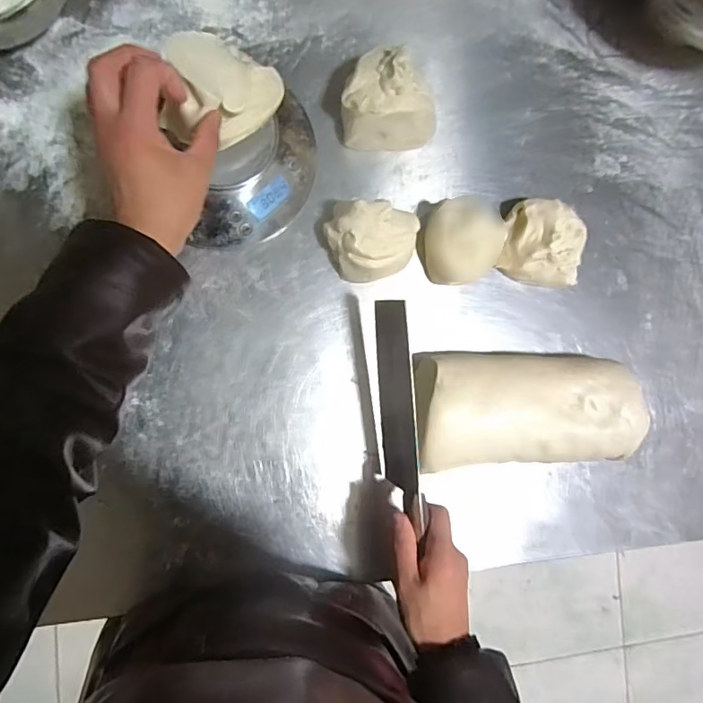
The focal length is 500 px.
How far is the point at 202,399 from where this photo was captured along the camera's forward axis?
514 millimetres

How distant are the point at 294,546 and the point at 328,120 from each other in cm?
44.9

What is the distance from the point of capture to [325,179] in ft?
1.764

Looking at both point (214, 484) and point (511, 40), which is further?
point (511, 40)

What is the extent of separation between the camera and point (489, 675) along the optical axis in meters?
0.406

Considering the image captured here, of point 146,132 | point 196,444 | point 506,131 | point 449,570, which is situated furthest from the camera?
point 506,131

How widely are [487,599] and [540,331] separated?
3.285 feet

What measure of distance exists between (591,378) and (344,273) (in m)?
0.273

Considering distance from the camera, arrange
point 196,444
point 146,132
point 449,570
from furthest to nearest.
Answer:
point 196,444 > point 449,570 > point 146,132

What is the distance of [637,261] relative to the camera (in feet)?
1.944

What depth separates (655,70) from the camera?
0.600 metres

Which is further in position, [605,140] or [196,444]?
[605,140]

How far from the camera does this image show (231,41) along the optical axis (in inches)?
20.51

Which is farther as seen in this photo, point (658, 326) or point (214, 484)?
point (658, 326)

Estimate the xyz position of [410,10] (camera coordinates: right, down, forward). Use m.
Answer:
(0.065, -0.376, 0.554)

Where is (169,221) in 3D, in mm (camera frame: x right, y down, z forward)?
(-129, -91, 354)

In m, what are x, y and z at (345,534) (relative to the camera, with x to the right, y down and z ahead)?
(-0.006, 0.192, 0.527)

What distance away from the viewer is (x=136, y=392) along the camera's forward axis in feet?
1.631

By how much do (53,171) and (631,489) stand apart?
0.711 meters

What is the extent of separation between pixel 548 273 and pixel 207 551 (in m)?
0.462

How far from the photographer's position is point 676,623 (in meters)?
1.445

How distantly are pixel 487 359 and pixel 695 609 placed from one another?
1487mm

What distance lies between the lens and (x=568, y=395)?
19.70 inches
